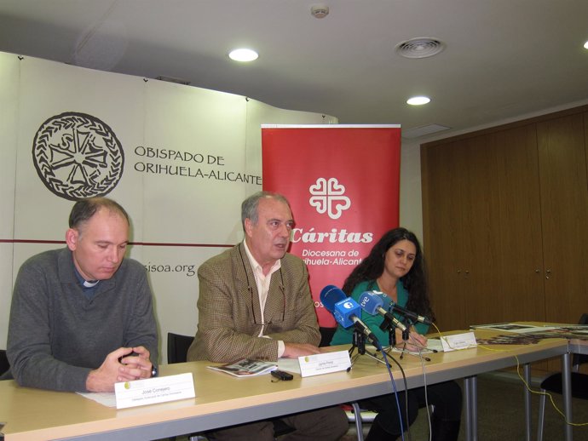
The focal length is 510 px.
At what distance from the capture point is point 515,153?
6176 mm

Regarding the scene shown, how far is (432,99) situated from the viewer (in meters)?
5.43

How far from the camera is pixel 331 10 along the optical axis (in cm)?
347

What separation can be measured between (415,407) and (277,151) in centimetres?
229

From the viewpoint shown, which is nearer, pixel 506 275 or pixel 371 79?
pixel 371 79

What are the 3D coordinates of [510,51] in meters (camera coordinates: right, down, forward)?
(1.79, -1.40, 4.22)

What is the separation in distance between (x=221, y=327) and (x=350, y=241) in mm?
2042

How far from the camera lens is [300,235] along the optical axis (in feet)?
13.2

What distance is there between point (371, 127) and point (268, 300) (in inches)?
83.6

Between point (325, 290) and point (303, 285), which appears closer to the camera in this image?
point (325, 290)

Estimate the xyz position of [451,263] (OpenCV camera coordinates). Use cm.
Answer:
(210, 58, 682)

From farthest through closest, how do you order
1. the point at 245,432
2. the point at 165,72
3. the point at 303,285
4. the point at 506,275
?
1. the point at 506,275
2. the point at 165,72
3. the point at 303,285
4. the point at 245,432

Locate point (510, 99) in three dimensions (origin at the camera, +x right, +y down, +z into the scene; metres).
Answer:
(2.33, -1.31, 5.48)

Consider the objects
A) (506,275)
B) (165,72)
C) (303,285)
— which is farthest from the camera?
(506,275)

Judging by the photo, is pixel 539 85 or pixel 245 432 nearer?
pixel 245 432

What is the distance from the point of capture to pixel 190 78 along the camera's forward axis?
4820 millimetres

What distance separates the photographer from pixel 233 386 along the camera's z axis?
1614 millimetres

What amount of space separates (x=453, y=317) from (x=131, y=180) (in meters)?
4.61

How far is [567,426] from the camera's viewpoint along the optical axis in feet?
9.04

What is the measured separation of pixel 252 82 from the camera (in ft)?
16.1

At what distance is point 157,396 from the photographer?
1412 millimetres

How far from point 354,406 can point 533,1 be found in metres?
2.85

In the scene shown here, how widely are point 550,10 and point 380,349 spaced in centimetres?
299
